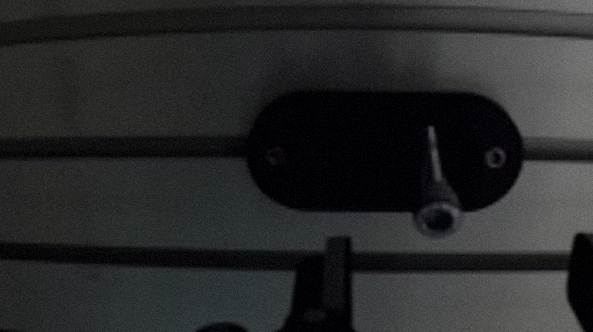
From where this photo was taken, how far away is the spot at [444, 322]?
27.7 centimeters or so.
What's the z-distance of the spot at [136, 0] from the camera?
Its depth is about 24.2 centimeters.
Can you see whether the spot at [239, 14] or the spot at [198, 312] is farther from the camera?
That's the spot at [198, 312].
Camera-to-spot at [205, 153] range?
Maybe 26.4 centimeters.
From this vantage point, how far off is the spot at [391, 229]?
26.4 centimeters.
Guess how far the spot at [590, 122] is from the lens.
It's roughly 23.9 centimeters from the lens.
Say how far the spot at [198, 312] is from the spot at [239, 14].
They're about 13.1 centimeters apart.
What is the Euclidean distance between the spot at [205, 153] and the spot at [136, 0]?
Around 6.7 centimeters.
